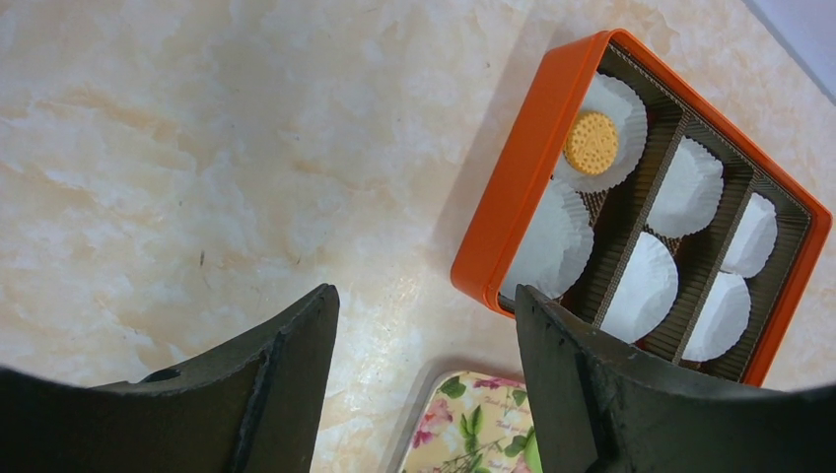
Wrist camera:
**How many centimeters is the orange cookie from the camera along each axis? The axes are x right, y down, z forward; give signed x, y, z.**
(13.1, -8.0, 32.8)

